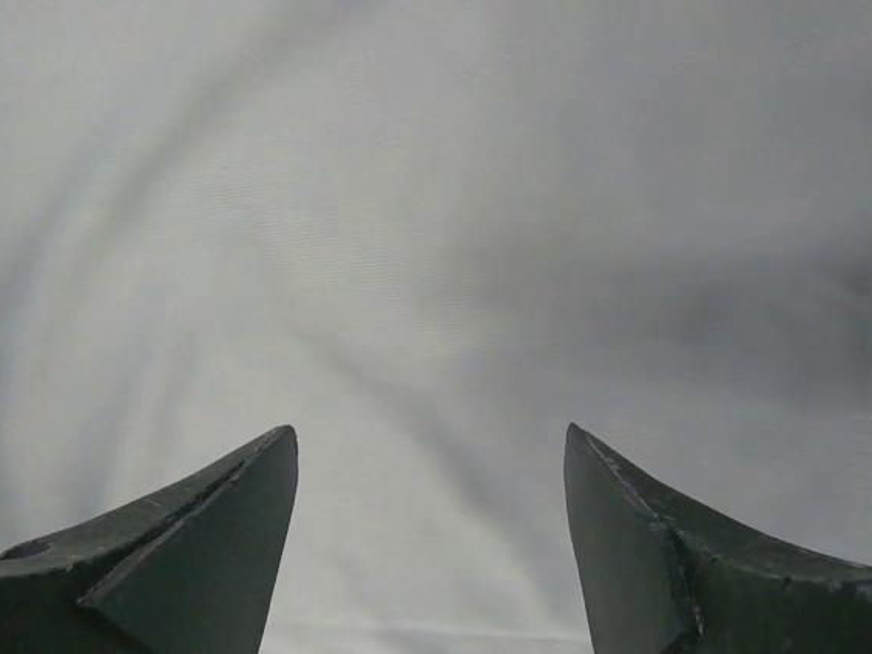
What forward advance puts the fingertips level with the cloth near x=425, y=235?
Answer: approx. 7.5 centimetres
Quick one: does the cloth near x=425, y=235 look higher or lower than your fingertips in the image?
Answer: higher
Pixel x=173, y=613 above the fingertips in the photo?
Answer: no
